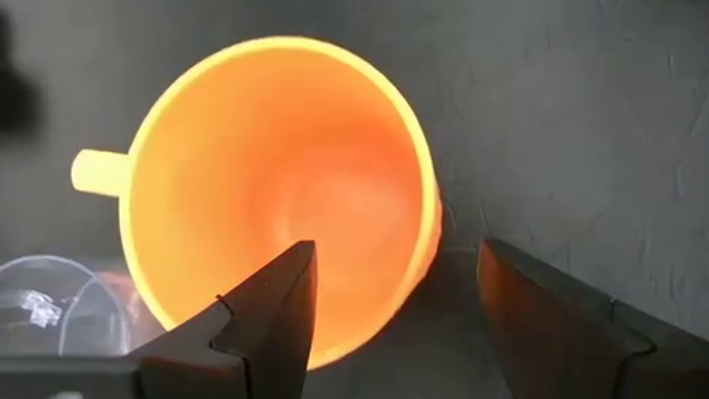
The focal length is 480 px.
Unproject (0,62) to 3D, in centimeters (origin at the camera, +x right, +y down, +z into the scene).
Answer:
(-20.5, -8.0, 26.6)

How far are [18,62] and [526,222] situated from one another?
286mm

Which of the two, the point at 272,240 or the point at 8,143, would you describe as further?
the point at 8,143

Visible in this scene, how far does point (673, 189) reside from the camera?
181 mm

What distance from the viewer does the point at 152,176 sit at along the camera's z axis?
0.457 ft

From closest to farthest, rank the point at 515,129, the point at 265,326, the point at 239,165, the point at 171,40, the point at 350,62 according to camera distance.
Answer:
the point at 265,326 → the point at 350,62 → the point at 239,165 → the point at 515,129 → the point at 171,40

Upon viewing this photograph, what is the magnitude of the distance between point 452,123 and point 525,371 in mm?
135

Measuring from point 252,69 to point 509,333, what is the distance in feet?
0.331

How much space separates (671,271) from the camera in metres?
0.179

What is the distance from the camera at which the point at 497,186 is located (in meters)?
0.197

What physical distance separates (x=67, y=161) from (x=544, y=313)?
0.253 meters

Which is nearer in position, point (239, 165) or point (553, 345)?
point (553, 345)

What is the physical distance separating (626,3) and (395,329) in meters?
0.166

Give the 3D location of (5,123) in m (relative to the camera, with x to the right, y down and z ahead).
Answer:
(-0.197, -0.043, 0.261)

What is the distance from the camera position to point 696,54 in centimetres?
18.4

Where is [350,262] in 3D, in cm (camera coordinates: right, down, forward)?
(-0.2, 2.6, 20.0)

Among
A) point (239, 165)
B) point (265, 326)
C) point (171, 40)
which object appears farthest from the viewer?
point (171, 40)

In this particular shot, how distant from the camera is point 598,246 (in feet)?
0.609

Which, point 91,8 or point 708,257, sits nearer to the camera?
point 708,257

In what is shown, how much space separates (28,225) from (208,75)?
0.180 m

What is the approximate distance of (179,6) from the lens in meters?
0.243

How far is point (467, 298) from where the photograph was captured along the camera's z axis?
0.640 ft

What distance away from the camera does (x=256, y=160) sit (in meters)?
0.179
